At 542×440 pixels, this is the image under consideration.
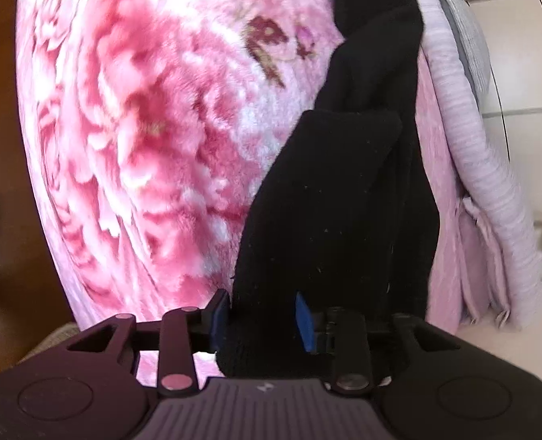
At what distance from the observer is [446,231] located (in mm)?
663

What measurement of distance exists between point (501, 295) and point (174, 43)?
3.501 feet

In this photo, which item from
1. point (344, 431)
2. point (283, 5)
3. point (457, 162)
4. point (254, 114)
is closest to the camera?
point (344, 431)

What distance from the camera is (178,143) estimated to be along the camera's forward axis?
0.148 meters

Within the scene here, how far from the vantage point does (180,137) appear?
5.87 inches

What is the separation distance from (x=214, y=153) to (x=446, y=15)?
3.089 ft

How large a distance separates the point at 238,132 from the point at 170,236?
7.4 centimetres

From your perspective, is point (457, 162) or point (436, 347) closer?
point (436, 347)

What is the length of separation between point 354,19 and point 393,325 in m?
0.338

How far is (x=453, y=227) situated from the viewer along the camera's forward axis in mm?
736

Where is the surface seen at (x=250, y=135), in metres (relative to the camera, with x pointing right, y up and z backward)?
(-0.012, 0.053, -0.181)

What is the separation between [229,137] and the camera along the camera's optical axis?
0.169 m

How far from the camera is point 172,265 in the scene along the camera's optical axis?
0.148 metres

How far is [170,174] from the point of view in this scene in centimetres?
14.6

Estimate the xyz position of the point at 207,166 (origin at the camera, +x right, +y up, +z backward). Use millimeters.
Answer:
(-35, 29, -159)

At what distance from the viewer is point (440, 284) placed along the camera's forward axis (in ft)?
2.023

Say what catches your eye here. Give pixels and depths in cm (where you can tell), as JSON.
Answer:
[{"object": "pink floral blanket", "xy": [150, 129], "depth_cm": 13.9}, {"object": "lilac ribbed quilt", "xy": [468, 129], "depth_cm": 68.0}, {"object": "black garment", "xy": [351, 193]}]

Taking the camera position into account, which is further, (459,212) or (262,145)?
(459,212)
